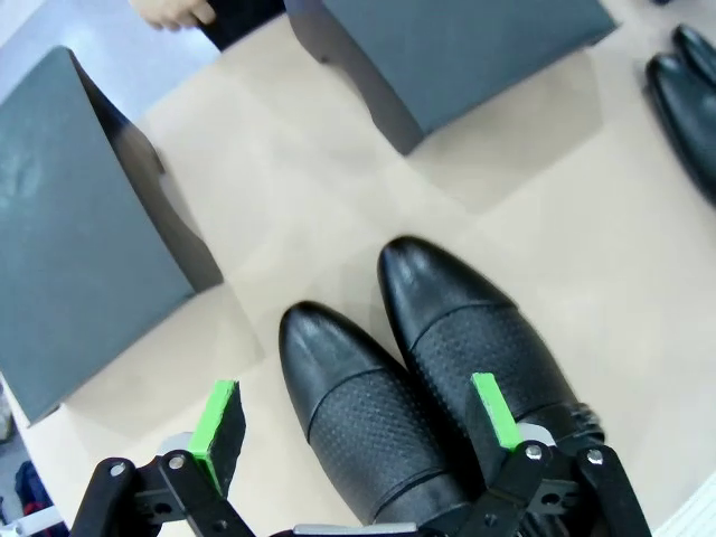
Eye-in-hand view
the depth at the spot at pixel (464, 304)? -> 9.4 inches.
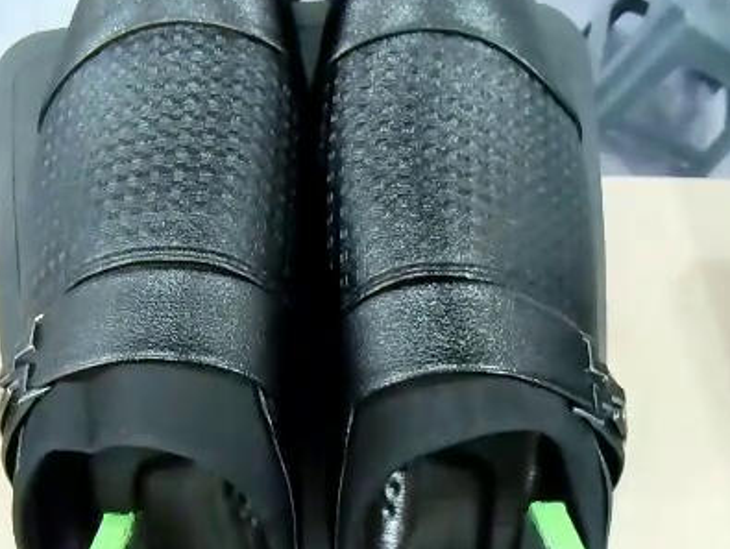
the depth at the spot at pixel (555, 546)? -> 4.4 inches.
